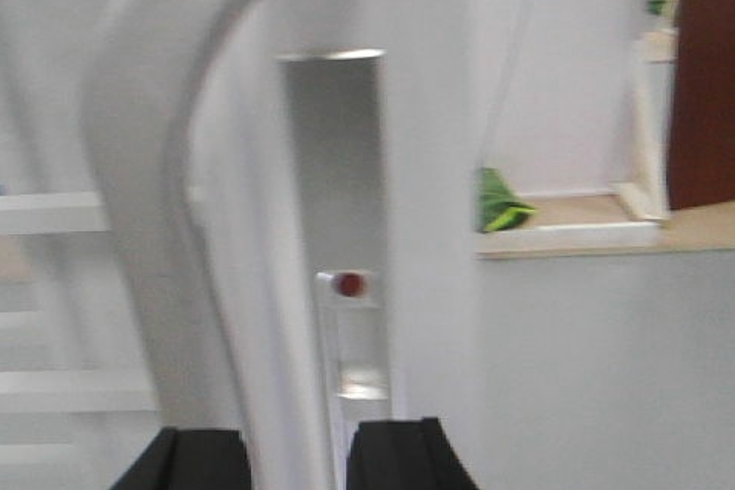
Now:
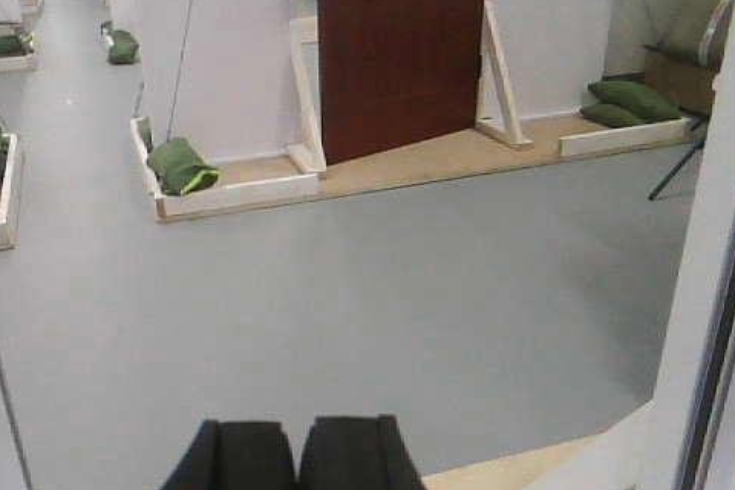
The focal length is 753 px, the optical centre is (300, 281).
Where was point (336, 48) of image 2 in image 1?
[697, 73]
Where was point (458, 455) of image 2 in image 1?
out of view
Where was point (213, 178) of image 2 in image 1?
[525, 216]
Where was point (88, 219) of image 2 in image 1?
hidden
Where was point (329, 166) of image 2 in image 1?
[671, 213]
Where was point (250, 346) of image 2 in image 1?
[557, 433]
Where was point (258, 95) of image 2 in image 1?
[587, 124]
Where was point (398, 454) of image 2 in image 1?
on the gripper
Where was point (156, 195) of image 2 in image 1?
hidden
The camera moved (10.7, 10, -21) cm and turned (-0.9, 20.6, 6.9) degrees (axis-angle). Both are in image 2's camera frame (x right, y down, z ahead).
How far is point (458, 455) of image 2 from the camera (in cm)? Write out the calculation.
Match in image 1: out of view, so can't triangulate
Depth ≈ 156.9 cm
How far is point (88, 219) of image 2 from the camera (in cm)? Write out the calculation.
Match in image 1: hidden, so can't triangulate
Depth ≈ 275.2 cm
